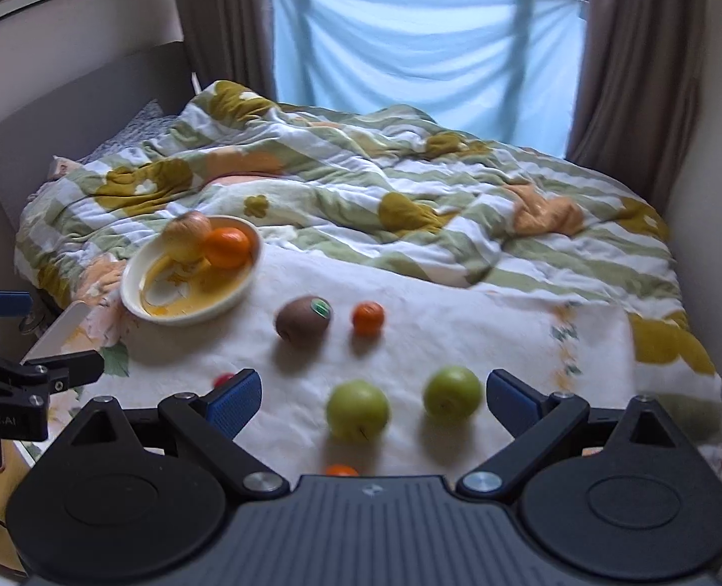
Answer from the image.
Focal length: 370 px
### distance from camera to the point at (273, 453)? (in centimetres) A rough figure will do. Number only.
29

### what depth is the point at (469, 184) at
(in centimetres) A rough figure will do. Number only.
94

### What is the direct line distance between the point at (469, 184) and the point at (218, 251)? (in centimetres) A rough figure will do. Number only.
73

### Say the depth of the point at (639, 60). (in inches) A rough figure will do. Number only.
31

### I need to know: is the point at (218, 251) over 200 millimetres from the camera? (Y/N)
Y.

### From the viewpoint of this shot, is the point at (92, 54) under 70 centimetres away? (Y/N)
N.

